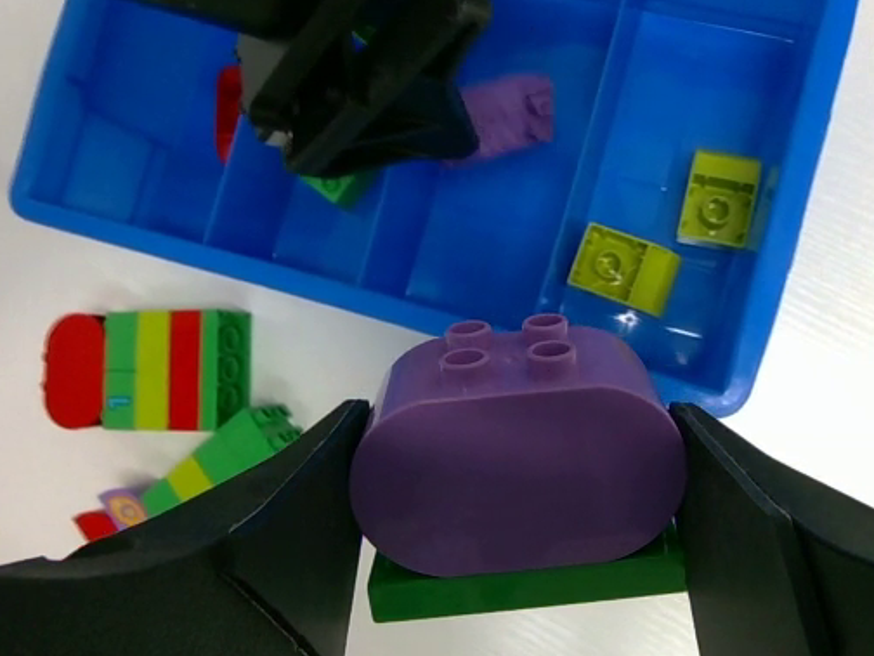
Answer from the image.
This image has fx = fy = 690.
What would you say the width of the purple brick near <515, 452> is?
a. 0.057 m
b. 0.111 m
a
From the camera's point of view, is the blue tray or the green brick near <401, 594> farther away?
a. the green brick
b. the blue tray
b
Work out how far the purple brick near <515, 452> is from the camera's viewpoint.
a. 0.079 m
b. 0.052 m
c. 0.120 m
c
how far is it the purple brick near <515, 452> to the blue tray near <685, 23>
a. 0.606 m
b. 0.424 m
c. 0.297 m
c
